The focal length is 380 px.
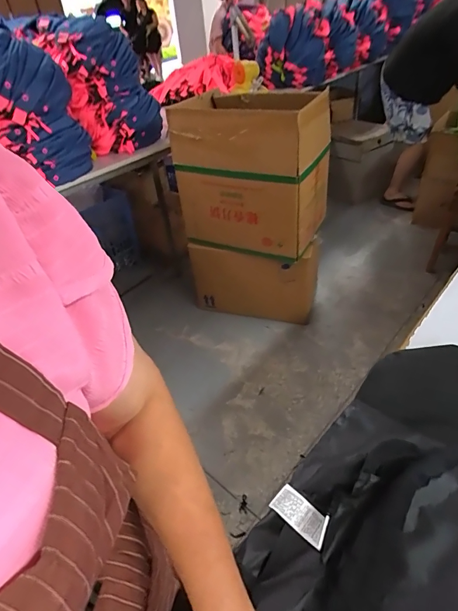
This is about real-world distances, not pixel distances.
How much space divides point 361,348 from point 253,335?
501 millimetres

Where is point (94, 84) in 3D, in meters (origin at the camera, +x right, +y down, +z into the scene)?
(-0.566, -0.931, 1.602)

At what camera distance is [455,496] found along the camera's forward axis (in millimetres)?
356

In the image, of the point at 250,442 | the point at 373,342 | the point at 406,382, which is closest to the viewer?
the point at 406,382

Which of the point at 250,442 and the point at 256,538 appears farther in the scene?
the point at 250,442

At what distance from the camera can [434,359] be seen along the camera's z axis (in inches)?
22.45

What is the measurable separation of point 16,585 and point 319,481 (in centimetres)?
35.6

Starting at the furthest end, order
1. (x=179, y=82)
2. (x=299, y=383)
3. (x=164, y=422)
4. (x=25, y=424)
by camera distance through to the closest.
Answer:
(x=179, y=82)
(x=299, y=383)
(x=164, y=422)
(x=25, y=424)

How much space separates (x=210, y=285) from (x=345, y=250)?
105.3 cm

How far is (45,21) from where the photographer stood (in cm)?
160.5

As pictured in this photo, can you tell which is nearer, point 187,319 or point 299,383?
point 299,383

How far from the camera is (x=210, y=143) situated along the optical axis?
145.6 cm

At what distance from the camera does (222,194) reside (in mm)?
1549

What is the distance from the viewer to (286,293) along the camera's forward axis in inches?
68.13

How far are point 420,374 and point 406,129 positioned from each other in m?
2.32

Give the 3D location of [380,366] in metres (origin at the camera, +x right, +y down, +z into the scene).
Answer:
(0.240, 0.097, 0.603)

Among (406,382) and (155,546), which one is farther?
(406,382)

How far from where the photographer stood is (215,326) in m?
1.89

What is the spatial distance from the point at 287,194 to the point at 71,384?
130.7cm

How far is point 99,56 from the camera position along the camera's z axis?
1566 millimetres

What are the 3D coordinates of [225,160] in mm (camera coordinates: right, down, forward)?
(-12, -557, 1461)

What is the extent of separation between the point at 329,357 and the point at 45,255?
1.59 meters

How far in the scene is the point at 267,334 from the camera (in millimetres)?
1794
